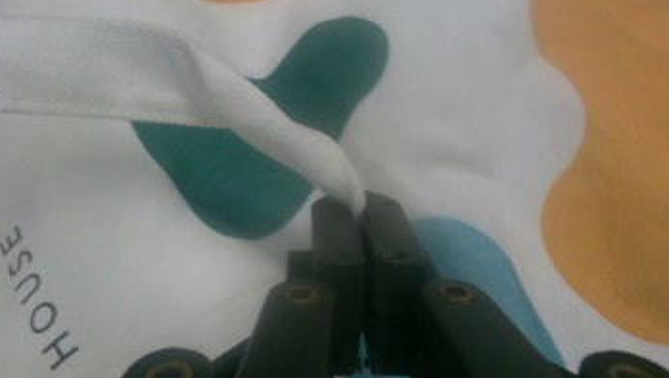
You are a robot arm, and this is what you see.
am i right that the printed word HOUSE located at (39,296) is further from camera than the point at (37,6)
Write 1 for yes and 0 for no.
0

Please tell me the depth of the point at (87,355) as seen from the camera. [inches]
4.4in

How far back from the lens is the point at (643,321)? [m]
0.110m

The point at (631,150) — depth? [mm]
122mm

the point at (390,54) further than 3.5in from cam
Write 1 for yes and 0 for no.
1

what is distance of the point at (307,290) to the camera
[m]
0.072m

